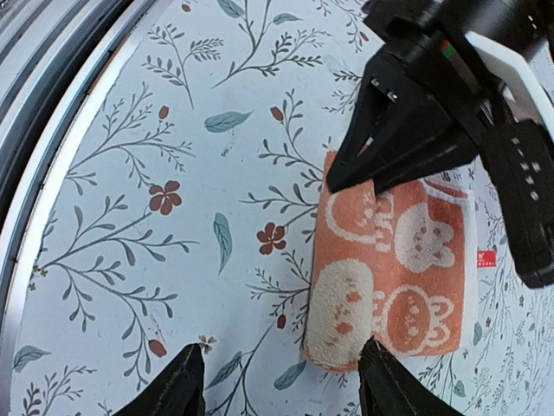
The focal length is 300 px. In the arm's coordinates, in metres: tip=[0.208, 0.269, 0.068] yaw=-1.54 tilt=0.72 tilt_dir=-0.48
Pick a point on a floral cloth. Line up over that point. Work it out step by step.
Floral cloth: pixel (177, 243)
Where the gripper would land: (236, 322)
Error right in the image ~ -0.031 m
Error up in the image ~ 0.043 m
Image right, in the arm's axes = (cos(yaw), sin(yaw)) = (cos(-1.54), sin(-1.54)) = (0.031, -1.000)
Image up, in the arm's axes = (-sin(yaw), cos(yaw)) = (1.000, 0.031)
Move = error right * image right + error up * image up = -0.031 * (0.031, -1.000) + 0.043 * (1.000, 0.031) = (0.042, 0.032) m
New position = tip + move = (0.208, 0.269) + (0.042, 0.032) = (0.250, 0.301) m
Distance to move = sqrt(0.042**2 + 0.032**2) = 0.053 m
Already lined up (within 0.02 m)? 0.053 >= 0.02, so no
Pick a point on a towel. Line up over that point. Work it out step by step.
Towel: pixel (395, 275)
Where the gripper would land: (236, 322)
Error right in the image ~ 0.099 m
Error up in the image ~ 0.021 m
Image right, in the arm's axes = (cos(yaw), sin(yaw)) = (cos(-1.54), sin(-1.54)) = (0.031, -1.000)
Image up, in the arm's axes = (-sin(yaw), cos(yaw)) = (1.000, 0.031)
Move = error right * image right + error up * image up = 0.099 * (0.031, -1.000) + 0.021 * (1.000, 0.031) = (0.024, -0.098) m
New position = tip + move = (0.208, 0.269) + (0.024, -0.098) = (0.232, 0.171) m
Distance to move = sqrt(0.024**2 + (-0.098)**2) = 0.101 m
Already lined up (within 0.02 m)? 0.101 >= 0.02, so no
